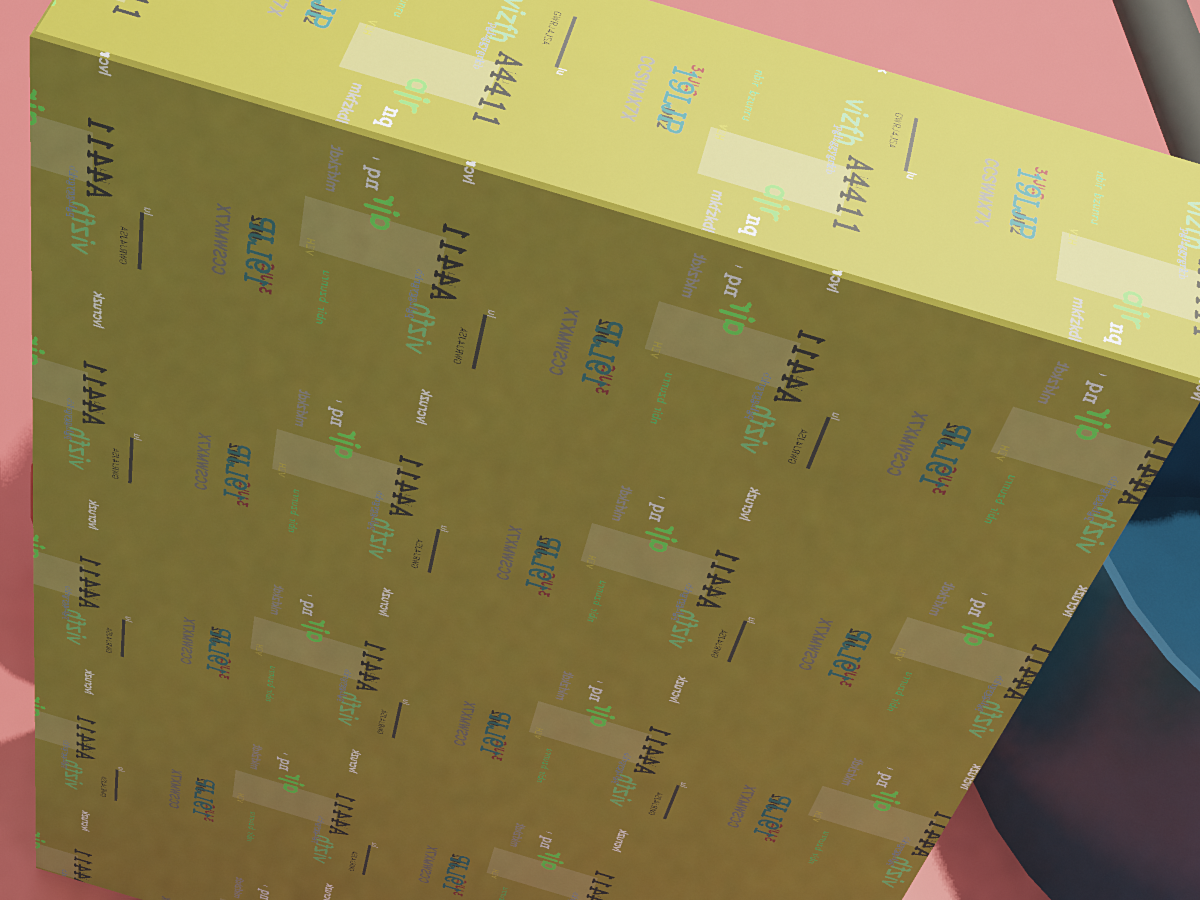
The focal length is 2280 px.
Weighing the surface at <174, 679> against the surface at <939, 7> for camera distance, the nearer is the surface at <174, 679>.
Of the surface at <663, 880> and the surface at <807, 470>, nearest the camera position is the surface at <807, 470>.
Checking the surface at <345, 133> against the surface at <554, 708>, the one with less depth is the surface at <345, 133>.
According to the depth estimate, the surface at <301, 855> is 57.2 cm from the camera.
